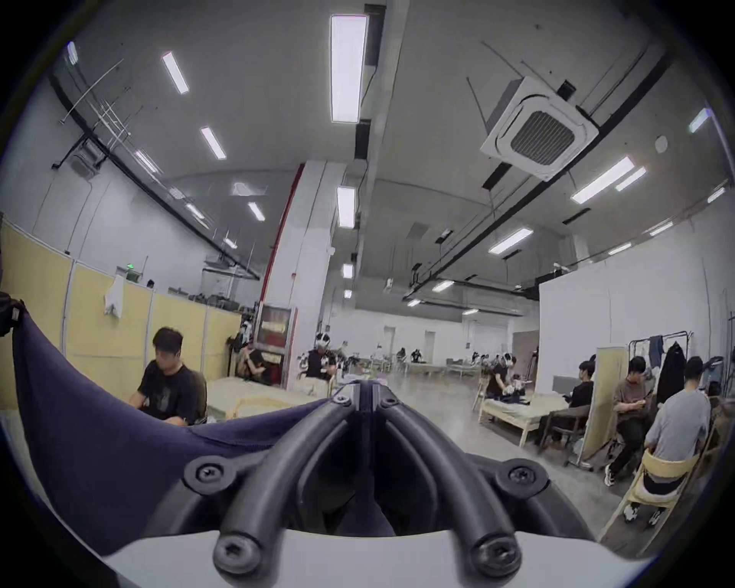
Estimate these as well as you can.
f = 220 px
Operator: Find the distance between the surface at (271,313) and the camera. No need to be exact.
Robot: 368 centimeters.
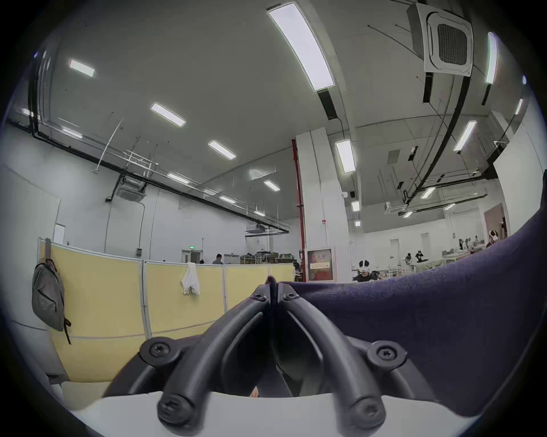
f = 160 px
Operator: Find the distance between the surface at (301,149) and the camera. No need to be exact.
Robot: 462 centimeters.
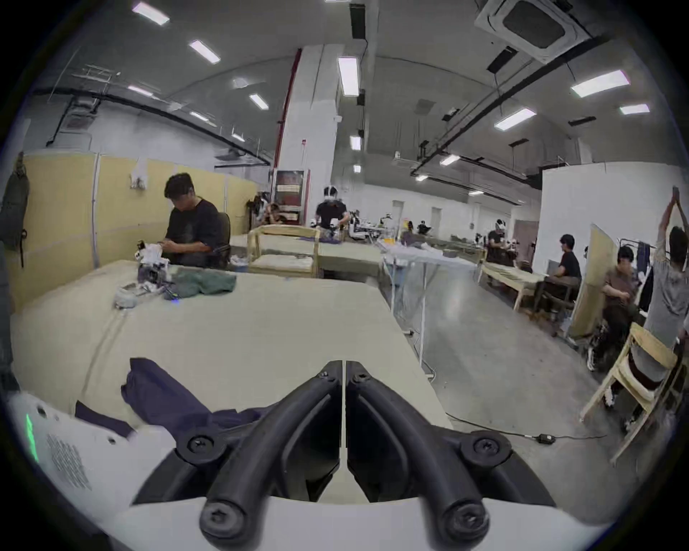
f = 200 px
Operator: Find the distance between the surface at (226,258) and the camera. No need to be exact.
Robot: 153 centimeters.
